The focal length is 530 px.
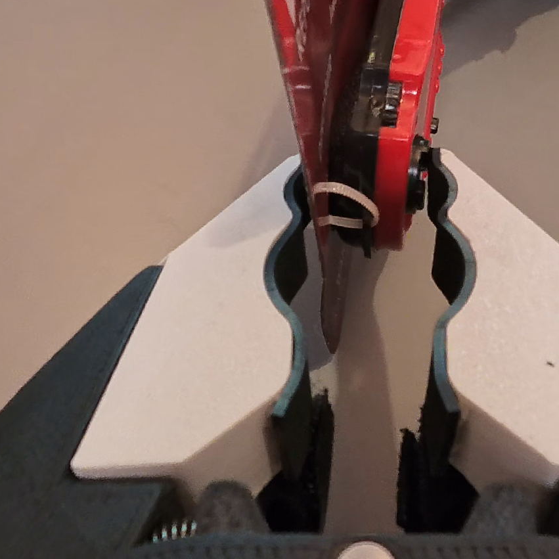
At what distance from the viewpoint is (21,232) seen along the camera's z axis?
0.603 ft

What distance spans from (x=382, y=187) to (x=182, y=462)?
75mm

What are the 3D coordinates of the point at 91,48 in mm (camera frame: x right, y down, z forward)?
(-73, -94, 217)

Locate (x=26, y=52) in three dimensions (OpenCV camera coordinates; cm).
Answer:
(-9.3, -8.8, 21.0)

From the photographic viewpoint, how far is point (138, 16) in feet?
0.749

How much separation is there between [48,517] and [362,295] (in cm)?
14.4

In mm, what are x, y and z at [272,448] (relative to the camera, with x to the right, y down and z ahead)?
(0, 22, 76)

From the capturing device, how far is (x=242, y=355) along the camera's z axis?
0.264 ft

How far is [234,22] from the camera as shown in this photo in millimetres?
238

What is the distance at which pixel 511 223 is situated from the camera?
96mm

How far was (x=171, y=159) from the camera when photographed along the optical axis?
0.670 ft

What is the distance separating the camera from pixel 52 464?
7.2 cm

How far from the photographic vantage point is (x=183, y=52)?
0.226 m

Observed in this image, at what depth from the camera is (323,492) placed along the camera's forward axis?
6.69 inches
